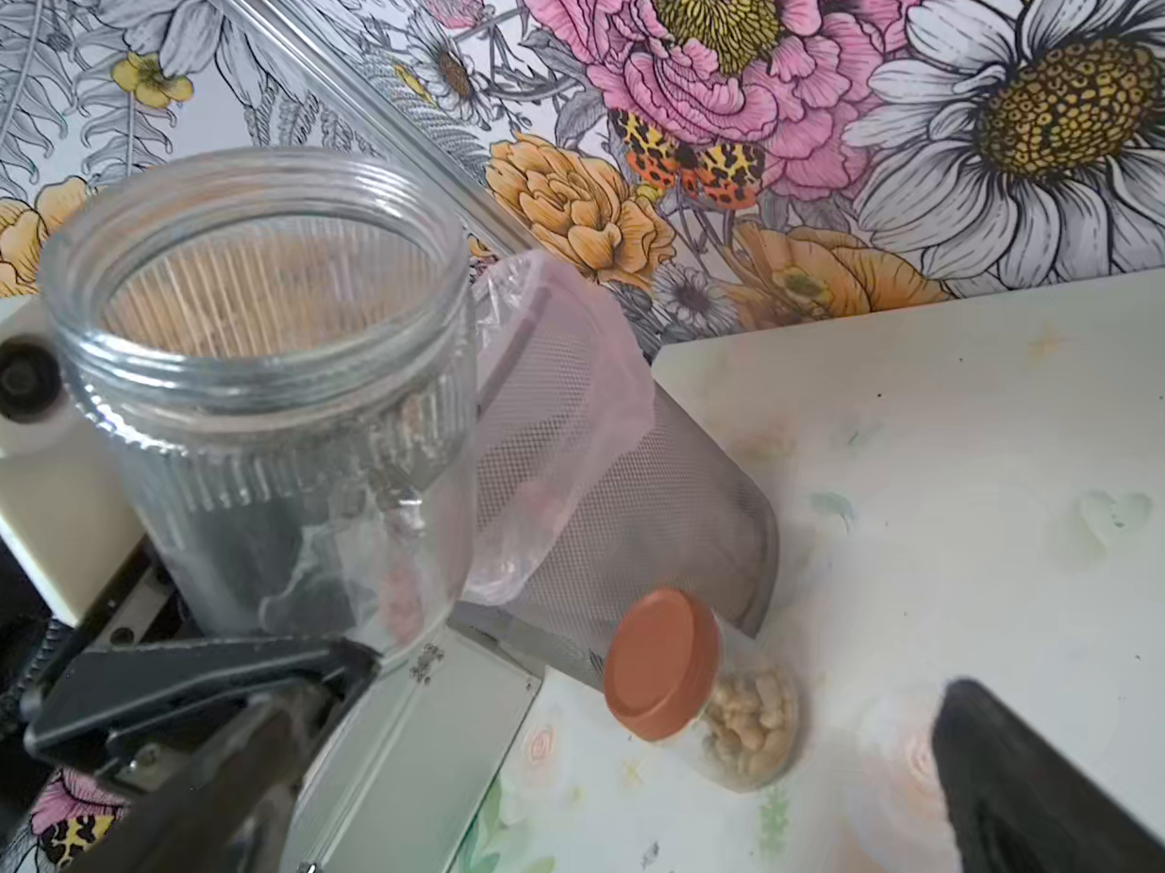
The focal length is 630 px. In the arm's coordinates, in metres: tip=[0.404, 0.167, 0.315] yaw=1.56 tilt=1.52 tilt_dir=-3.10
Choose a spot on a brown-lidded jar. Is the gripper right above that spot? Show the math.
Brown-lidded jar: at (672, 678)
Going straight down, the gripper lands: below the image
Gap right in the image: about -0.159 m
Gap up in the image: about 0.171 m
Image right, in the arm's axes = (cos(yaw), sin(yaw)) = (cos(1.56), sin(1.56)) = (0.011, 1.000)
Image up, in the arm's axes = (-sin(yaw), cos(yaw)) = (-1.000, 0.011)
Move = gap right * image right + gap up * image up = -0.159 * (0.011, 1.000) + 0.171 * (-1.000, 0.011) = (-0.173, -0.157) m
New position = tip + move = (0.404, 0.167) + (-0.173, -0.157) = (0.231, 0.010) m
Distance to move = sqrt((-0.173)^2 + (-0.157)^2) = 0.234 m
Lined up (within 0.02 m)? 0.234 >= 0.02, so no
